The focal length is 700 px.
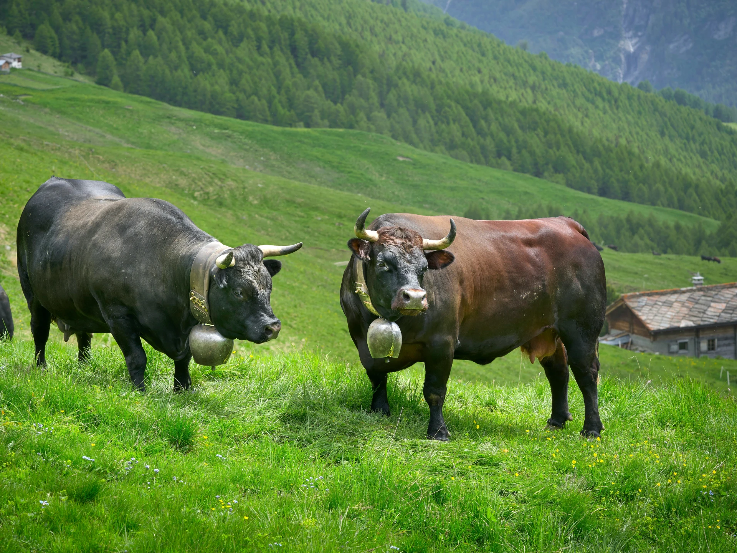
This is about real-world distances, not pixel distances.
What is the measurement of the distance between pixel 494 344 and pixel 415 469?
2.53m

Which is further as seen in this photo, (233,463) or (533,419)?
(533,419)

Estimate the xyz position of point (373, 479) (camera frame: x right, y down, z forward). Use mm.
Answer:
(40, 1804, 6268)

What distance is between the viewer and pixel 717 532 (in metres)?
6.61

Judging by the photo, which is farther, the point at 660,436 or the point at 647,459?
the point at 660,436

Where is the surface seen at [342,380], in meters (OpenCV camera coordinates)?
(-0.36, 1.40, 9.48)

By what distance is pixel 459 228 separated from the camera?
29.8ft

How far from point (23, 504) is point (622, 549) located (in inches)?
193

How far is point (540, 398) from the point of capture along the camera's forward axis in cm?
1092

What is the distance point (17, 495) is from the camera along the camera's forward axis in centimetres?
495

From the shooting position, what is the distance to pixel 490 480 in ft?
22.5

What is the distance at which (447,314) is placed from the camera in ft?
26.8

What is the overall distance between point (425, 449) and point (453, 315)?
161cm

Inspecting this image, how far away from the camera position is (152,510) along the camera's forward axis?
517 centimetres

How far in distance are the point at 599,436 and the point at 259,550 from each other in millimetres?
5535

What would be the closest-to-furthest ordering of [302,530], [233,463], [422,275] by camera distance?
1. [302,530]
2. [233,463]
3. [422,275]

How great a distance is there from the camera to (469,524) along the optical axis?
601 centimetres

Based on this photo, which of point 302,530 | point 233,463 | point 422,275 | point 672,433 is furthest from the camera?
point 672,433

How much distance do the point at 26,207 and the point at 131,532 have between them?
647 centimetres

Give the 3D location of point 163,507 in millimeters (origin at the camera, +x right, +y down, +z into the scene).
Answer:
(-1541, 1738, 5224)

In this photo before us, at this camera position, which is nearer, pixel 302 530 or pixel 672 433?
pixel 302 530

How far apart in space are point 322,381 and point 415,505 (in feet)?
11.6

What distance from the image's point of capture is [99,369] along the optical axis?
932cm
